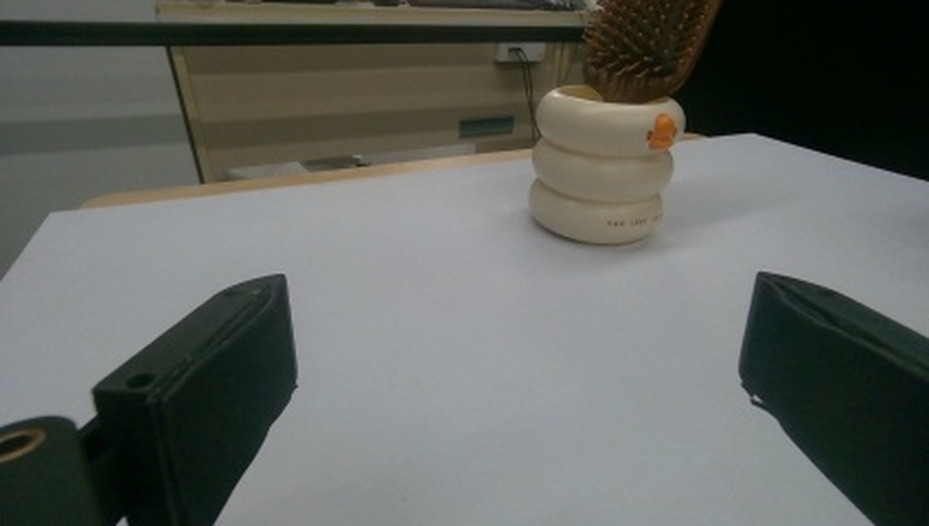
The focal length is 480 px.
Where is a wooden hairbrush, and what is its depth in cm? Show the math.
Location: (647, 36)
Edges: (588, 51), (700, 51)
Apparent size = 700 - 588 = 112 px
Actual size ≈ 7.4 cm
Depth = focal length * actual size / apparent size = 480 * 7.4 / 112 = 31.7 cm
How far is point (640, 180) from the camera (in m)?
0.319
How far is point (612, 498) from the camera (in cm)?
17.0
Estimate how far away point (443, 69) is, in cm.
148.3
